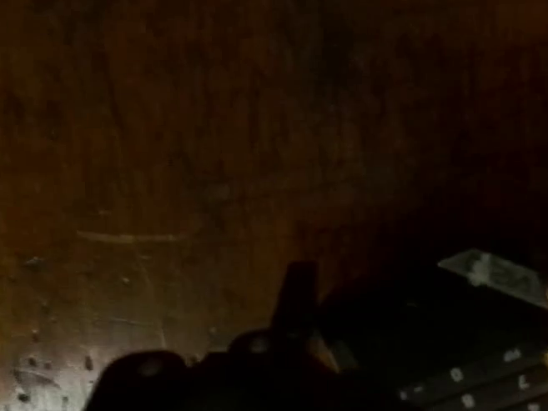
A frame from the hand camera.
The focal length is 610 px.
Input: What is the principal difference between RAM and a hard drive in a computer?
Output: RAM holds data temporarily while the computer is in use, whereas a hard drive retains data even when the power is off.
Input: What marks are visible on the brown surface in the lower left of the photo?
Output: The surface bears pale scratches and small dark specks.
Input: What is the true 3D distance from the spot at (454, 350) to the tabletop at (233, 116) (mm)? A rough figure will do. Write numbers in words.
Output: Eighty-six millimetres
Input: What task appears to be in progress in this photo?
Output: The gripper appears to be positioned near a dark object with pale markings, possibly to manipulate it, although the exact task is unclear.
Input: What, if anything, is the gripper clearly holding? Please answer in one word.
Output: Nothing
